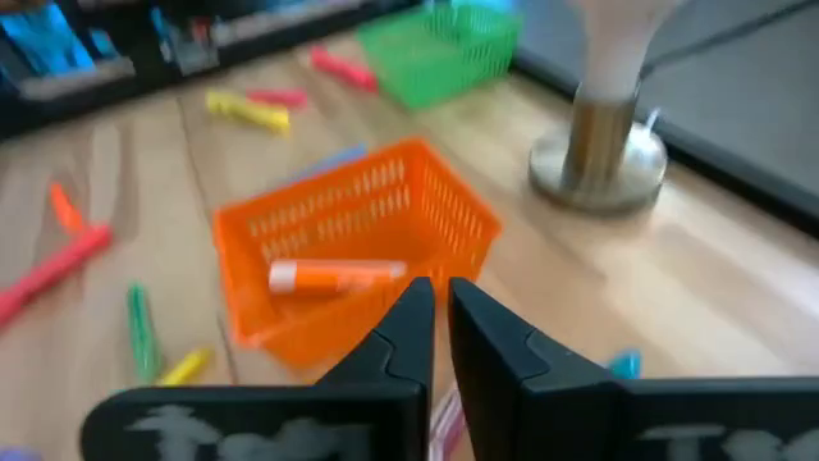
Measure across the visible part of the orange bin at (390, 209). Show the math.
Real size ≈ 15.1 cm
Edge pixels: (228, 303), (485, 206)
Size in pixels = √((485 − 228)² + (303 − 206)²) = 275 px
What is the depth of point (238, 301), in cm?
22.2
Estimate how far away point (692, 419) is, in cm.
3.5
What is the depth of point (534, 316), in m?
0.255
